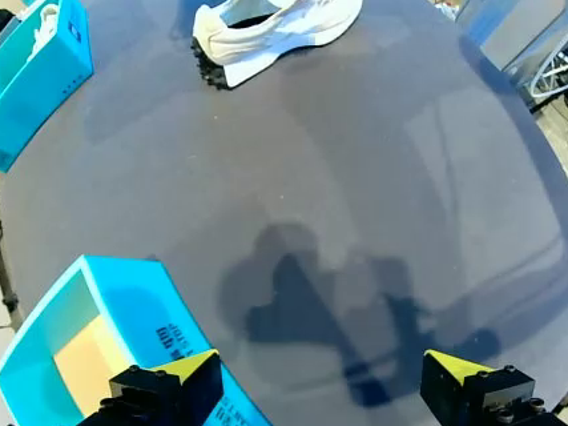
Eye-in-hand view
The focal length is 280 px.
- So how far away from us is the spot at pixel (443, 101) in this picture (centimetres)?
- 35.1 cm.
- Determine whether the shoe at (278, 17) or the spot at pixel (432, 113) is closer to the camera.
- The shoe at (278, 17).
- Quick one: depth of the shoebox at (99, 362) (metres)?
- 0.297 m.
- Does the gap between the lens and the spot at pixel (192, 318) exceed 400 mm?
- No.
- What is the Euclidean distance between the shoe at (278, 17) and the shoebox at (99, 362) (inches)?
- 20.3 in.
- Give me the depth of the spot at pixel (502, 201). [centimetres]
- 31.7 cm.
